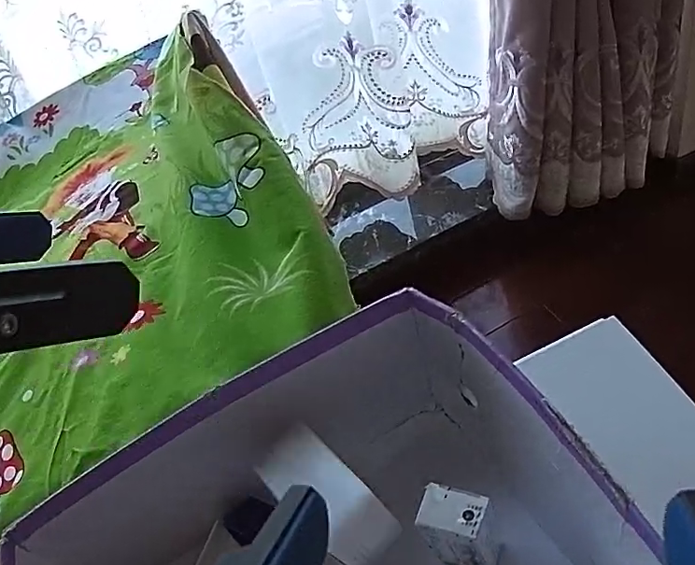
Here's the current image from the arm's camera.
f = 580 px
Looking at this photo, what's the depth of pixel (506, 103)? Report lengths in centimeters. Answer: It's roughly 97.1 cm from the lens.
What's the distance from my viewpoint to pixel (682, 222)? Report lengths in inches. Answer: Roughly 43.5 in.
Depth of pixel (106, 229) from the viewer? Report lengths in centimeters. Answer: Close to 49.0 cm.
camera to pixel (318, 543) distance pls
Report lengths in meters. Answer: Close to 0.108 m.
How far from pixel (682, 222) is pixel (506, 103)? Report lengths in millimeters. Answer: The distance is about 504 mm.
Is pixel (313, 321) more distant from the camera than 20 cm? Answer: yep
